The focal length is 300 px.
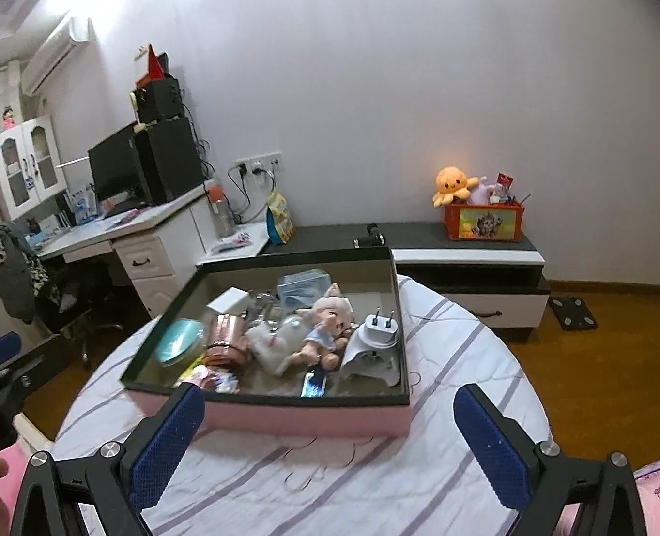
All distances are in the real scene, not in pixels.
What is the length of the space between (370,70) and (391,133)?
30.7 cm

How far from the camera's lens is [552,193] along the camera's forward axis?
3.795 feet

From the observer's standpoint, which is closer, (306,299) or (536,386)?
(306,299)

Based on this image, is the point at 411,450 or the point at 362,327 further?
the point at 362,327

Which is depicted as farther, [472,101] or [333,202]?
[333,202]

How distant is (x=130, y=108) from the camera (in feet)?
4.235

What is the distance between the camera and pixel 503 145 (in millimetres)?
1125

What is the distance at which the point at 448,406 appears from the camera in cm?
23.2

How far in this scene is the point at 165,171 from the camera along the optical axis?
114.1 centimetres

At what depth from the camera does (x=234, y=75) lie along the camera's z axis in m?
1.169

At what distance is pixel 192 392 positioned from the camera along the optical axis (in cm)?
9.4

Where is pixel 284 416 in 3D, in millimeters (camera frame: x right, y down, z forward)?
(-37, 118, 216)

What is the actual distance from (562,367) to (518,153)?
985 mm

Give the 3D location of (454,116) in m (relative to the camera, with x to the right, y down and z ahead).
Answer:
(0.543, -0.685, 1.118)

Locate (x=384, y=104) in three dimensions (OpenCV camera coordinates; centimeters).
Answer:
(23.7, -72.5, 115.6)

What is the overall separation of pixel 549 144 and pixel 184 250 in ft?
5.773

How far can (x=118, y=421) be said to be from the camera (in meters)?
0.250

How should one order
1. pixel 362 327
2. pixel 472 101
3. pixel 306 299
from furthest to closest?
pixel 472 101, pixel 306 299, pixel 362 327

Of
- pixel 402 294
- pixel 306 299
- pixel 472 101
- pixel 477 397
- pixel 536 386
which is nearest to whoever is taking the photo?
pixel 477 397

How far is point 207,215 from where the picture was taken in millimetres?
1374

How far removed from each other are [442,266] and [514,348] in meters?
0.530

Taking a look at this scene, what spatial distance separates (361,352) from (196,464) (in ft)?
0.623
